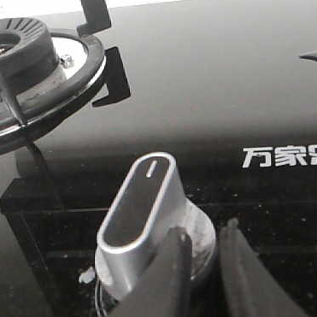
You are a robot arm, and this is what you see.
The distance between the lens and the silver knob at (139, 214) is 13 centimeters.
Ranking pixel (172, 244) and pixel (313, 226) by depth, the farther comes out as pixel (313, 226).
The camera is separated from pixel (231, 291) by 6 centimeters.
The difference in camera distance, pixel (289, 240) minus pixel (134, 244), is 4 centimeters.
